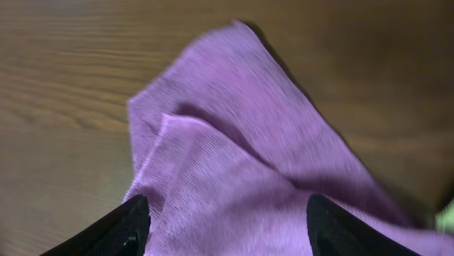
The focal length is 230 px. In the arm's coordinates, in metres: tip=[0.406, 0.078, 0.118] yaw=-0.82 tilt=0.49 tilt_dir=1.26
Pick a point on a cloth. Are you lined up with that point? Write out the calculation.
Cloth: at (238, 149)
Going straight down, the gripper lands at: (259, 163)
Error right in the image: about -0.020 m
Error up in the image: about 0.012 m
Image right, in the arm's axes = (cos(yaw), sin(yaw)) = (cos(-0.82), sin(-0.82)) = (0.682, -0.731)
Image up, in the arm's axes = (-sin(yaw), cos(yaw)) = (0.731, 0.682)
Move = error right * image right + error up * image up = -0.020 * (0.682, -0.731) + 0.012 * (0.731, 0.682) = (-0.005, 0.023) m
Goal = tip + move = (0.406, 0.078) + (-0.005, 0.023) = (0.401, 0.101) m
Distance to move = sqrt((-0.005)^2 + 0.023^2) = 0.024 m
Lined up (within 0.02 m)? 0.024 >= 0.02, so no
